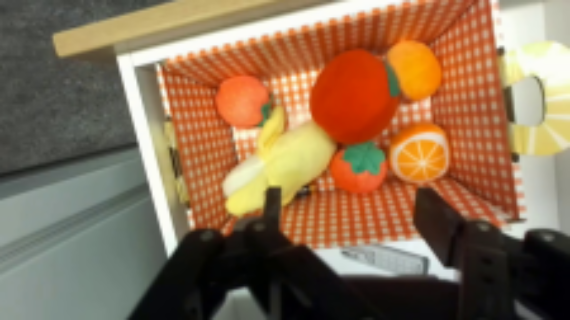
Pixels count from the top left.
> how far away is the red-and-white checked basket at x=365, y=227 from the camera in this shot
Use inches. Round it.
11 inches
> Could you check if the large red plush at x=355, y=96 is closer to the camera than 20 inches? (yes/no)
Yes
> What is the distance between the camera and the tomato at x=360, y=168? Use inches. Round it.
12 inches
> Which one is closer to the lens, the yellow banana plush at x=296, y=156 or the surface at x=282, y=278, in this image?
The surface at x=282, y=278
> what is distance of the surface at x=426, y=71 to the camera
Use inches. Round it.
11 inches
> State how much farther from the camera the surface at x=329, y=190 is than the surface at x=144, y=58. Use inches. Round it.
3 inches
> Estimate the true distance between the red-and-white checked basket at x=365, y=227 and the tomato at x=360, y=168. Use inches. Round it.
2 inches
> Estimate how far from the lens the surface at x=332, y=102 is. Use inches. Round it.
11 inches
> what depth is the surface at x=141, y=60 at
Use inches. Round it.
11 inches
